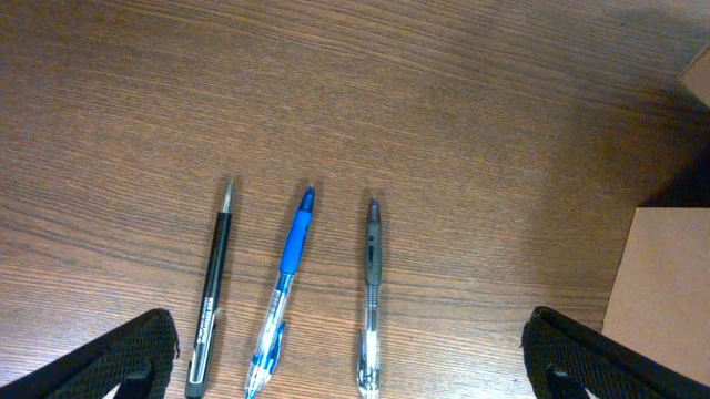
Q1. Where would the black pen located at (198, 371) land, top or bottom, once the image is given a quarter-turn clockwise?
A1. top

Q2. Switching this landscape shot to portrait by rotating it 90 degrees to the right, is the black pen located at (198, 371) above or below the grey pen located at (368, 360)?
A2. above

